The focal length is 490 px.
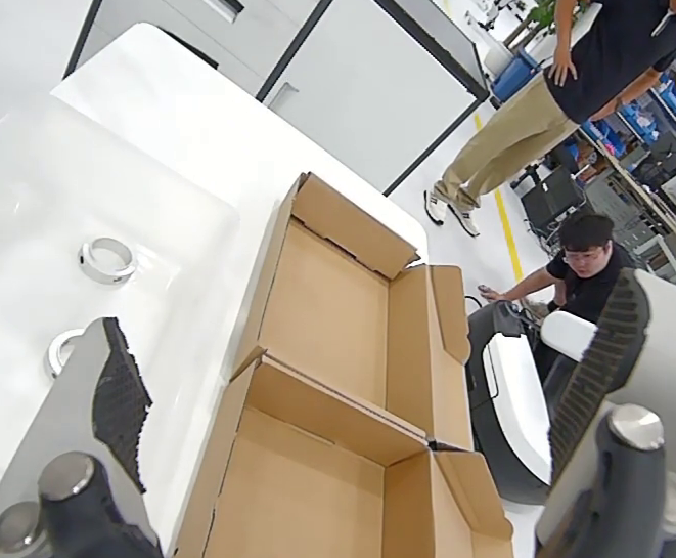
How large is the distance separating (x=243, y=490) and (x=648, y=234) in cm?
479.8

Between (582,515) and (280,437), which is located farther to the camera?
(280,437)

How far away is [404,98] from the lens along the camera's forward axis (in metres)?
1.077

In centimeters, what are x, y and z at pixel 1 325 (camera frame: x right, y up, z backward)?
(-25.7, -3.5, -39.5)

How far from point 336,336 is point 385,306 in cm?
13.0

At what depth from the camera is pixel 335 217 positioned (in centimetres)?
71.7

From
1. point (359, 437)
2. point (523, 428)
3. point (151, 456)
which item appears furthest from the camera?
point (523, 428)

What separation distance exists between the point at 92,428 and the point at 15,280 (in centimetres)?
39.8

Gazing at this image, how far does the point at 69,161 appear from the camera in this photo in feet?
1.684

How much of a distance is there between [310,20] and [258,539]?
0.939 m

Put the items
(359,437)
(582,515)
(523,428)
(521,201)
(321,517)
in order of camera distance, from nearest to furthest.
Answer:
(582,515) → (321,517) → (359,437) → (523,428) → (521,201)

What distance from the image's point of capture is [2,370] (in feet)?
1.237

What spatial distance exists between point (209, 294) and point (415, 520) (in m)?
0.314

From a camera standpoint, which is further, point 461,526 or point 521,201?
point 521,201

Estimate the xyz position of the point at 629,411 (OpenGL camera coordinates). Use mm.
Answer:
(46, -21, -74)

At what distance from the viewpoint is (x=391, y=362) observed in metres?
0.656

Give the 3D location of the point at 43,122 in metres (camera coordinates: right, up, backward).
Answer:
(-0.287, 0.152, -0.504)

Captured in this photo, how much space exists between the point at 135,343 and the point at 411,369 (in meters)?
0.325

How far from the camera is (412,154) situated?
3.796ft

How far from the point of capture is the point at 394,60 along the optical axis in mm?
1029

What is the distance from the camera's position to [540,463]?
4.949 feet

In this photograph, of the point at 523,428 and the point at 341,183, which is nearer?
the point at 341,183

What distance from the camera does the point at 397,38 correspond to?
1.000m
